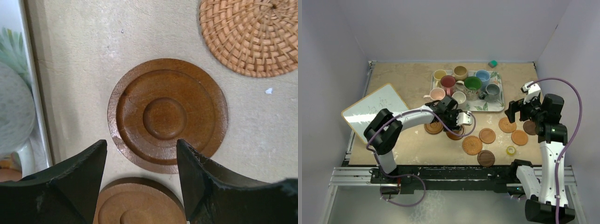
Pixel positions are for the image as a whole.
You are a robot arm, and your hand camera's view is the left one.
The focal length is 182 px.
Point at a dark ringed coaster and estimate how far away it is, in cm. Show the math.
Location: (168, 114)
Opposite edges: (114, 140), (220, 88)
Size in the image = √((220 − 114)² + (140 − 88)²) = 118 px
Physical size ≈ 11.0 cm
Depth = focal length × physical size / size in the image = 182 × 11.0 / 118 = 17.0 cm
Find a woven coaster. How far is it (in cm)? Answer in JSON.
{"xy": [249, 35], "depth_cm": 14.4}
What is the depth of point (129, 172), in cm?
19.6
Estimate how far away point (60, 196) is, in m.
0.07
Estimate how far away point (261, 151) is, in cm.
17.0
